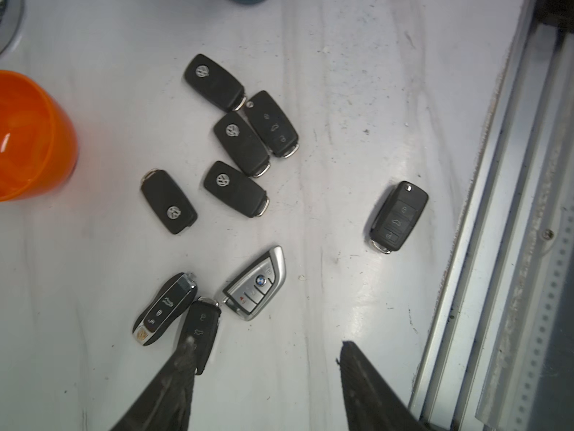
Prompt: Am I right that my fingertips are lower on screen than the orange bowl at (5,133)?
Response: yes

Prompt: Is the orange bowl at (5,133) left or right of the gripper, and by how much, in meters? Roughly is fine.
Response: 0.26 meters left

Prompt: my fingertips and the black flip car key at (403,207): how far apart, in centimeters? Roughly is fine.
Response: 20 centimeters

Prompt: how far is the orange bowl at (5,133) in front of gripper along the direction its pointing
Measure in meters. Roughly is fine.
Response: 0.20 meters

